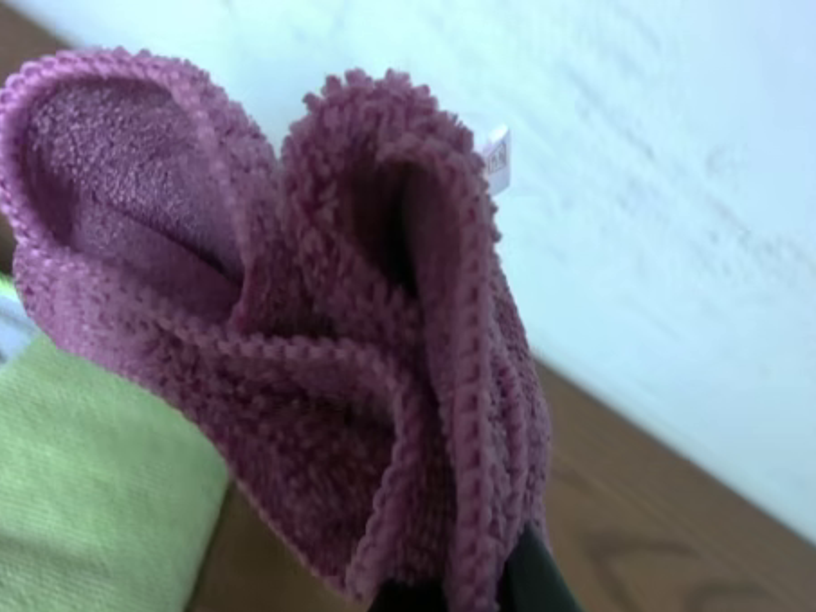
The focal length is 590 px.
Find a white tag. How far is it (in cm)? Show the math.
Position in the image: (498, 150)
Endpoints: (494, 131), (499, 191)
Apparent size = √((499 - 494)² + (191 - 131)²) = 60 px
True size ≈ 3.6 cm
Distance from the camera = focal length · true size / apparent size = 590 · 3.6 / 60 = 35.4 cm
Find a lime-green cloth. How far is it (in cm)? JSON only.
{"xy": [53, 476], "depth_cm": 20.3}
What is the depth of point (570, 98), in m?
0.298
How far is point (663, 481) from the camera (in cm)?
43.5
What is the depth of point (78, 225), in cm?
10.8
